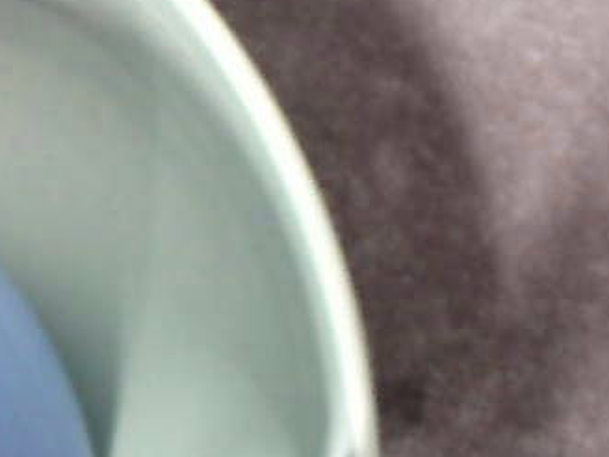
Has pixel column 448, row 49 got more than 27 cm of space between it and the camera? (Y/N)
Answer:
N
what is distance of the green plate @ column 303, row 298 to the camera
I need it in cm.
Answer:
12.4 cm
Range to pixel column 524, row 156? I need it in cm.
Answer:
12.4 cm
